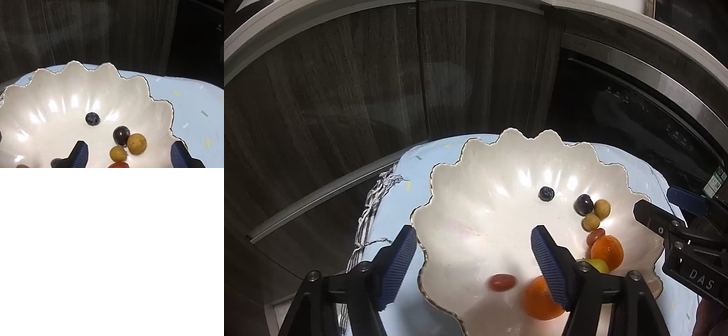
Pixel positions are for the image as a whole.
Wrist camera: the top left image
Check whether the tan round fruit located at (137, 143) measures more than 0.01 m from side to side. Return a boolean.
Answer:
true
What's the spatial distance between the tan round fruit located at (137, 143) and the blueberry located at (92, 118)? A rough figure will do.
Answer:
About 0.08 m, straight-line.
